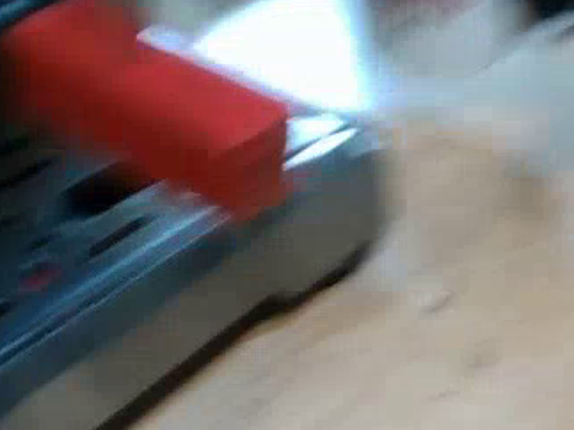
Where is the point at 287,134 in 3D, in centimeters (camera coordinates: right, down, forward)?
(0.0, -1.2, 16.4)

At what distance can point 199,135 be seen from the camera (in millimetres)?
158

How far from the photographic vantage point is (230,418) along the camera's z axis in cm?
36.3

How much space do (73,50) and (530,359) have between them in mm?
276

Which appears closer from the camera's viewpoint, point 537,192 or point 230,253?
point 230,253

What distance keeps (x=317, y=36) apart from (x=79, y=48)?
43.8 cm

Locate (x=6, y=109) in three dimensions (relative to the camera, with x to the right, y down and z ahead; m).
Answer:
(-0.047, -0.018, 0.183)

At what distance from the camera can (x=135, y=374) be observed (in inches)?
13.28

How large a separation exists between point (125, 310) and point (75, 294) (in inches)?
0.62

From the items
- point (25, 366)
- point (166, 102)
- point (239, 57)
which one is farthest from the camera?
point (239, 57)

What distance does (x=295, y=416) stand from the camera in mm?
367

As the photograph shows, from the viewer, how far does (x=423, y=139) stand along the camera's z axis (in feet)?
1.72

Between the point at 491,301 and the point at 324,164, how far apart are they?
91mm

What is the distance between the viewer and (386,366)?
1.284 ft

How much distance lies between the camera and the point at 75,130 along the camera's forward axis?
17.4 centimetres

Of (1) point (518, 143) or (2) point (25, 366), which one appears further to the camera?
(1) point (518, 143)

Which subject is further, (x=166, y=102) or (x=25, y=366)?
(x=25, y=366)

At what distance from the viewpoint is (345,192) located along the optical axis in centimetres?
40.7

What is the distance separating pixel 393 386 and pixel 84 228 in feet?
0.41

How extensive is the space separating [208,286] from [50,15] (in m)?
0.19

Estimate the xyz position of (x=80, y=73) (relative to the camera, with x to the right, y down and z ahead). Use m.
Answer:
(-0.032, -0.022, 0.168)

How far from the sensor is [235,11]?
613 mm

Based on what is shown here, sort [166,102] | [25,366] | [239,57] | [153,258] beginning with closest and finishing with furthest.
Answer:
1. [166,102]
2. [25,366]
3. [153,258]
4. [239,57]
